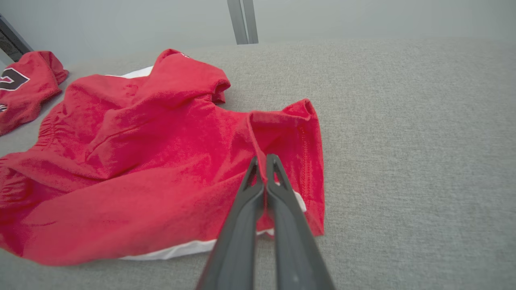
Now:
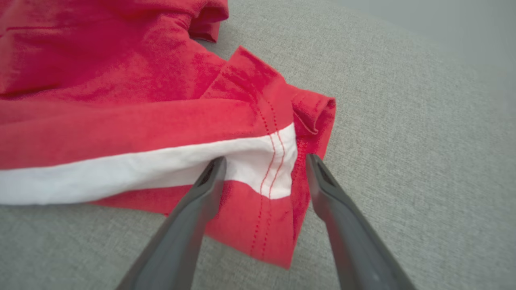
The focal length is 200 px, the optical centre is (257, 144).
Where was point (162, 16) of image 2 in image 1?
[195, 99]
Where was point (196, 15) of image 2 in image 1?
[213, 92]
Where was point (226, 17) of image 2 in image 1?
[229, 85]
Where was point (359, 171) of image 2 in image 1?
[350, 148]
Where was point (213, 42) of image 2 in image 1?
[223, 102]
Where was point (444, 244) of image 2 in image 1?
[426, 173]
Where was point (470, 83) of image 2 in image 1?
[413, 60]
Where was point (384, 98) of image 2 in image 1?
[350, 96]
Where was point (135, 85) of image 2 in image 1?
[189, 146]
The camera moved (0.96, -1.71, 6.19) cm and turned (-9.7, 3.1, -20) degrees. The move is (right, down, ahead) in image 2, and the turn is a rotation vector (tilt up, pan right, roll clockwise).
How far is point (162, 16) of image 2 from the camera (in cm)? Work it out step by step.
In image 1: (195, 99)
Lens distortion: small
With the camera's turn undone = (195, 99) rotated by (9.7, -3.1, 20) degrees = (206, 39)
Shift in x = 206 - 162 = 44 px
Pixels from centre = 206 - 257 = -51 px
Depth = (focal length * move right - pixels from centre * move ahead) / shift = (200 * 0.96 - (-51) * 6.19) / 44 = (192 - (-315.69)) / 44 = 507.69 / 44 = 11.5 cm
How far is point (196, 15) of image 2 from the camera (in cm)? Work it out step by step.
In image 1: (213, 92)
Lens distortion: small
With the camera's turn undone = (213, 92) rotated by (9.7, -3.1, 20) degrees = (227, 38)
Shift in x = 227 - 196 = 31 px
Pixels from centre = 227 - 257 = -30 px
Depth = (focal length * move right - pixels from centre * move ahead) / shift = (200 * 0.96 - (-30) * 6.19) / 31 = (192 - (-185.7)) / 31 = 377.7 / 31 = 12.2 cm
